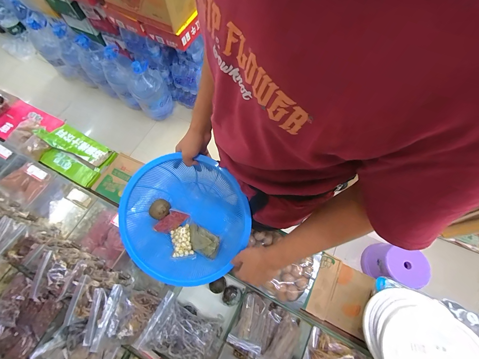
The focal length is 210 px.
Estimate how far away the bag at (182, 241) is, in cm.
64.4
